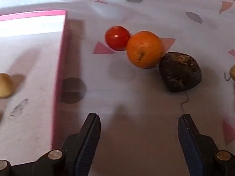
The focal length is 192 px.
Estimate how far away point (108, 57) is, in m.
0.215
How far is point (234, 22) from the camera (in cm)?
31.3
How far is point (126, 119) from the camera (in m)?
0.170
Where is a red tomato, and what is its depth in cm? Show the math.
Location: (117, 38)
Edge pixels: (112, 48), (121, 26)
Size in the image = √((121 - 112)² + (48 - 26)²) = 24 px
Actual size ≈ 2.7 cm
Depth = focal length × actual size / size in the image = 192 × 2.7 / 24 = 21.6 cm
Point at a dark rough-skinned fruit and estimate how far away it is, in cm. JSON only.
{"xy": [179, 71], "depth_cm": 19.1}
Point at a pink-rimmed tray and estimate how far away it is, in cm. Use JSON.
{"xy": [58, 67], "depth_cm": 16.0}
